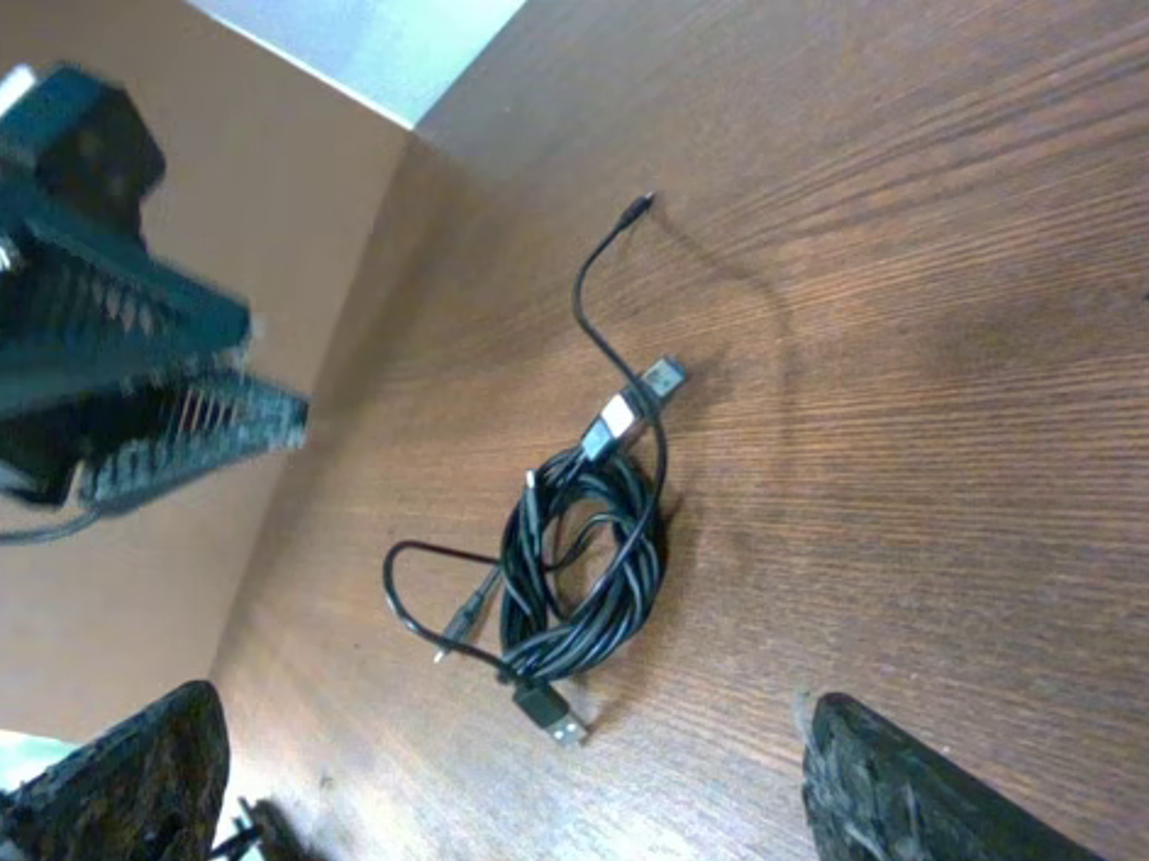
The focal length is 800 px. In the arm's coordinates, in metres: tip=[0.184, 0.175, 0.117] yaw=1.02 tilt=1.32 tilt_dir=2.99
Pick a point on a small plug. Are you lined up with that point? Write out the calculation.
Small plug: at (537, 698)
Where the gripper would land, going straight down: (1085, 859)
Error right in the picture ≈ -0.167 m
Error up in the picture ≈ 0.079 m
Picture right, in the arm's axes = (cos(yaw), sin(yaw)) = (cos(1.02), sin(1.02)) = (0.523, 0.852)
Picture up, in the arm's axes = (-sin(yaw), cos(yaw)) = (-0.852, 0.523)
Move = error right * picture right + error up * picture up = -0.167 * (0.523, 0.852) + 0.079 * (-0.852, 0.523) = (-0.155, -0.101) m
Goal = tip + move = (0.184, 0.175) + (-0.155, -0.101) = (0.029, 0.074) m
Length of the move = sqrt((-0.155)^2 + (-0.101)^2) = 0.185 m
Lined up (within 0.02 m)? 0.185 >= 0.02, so no
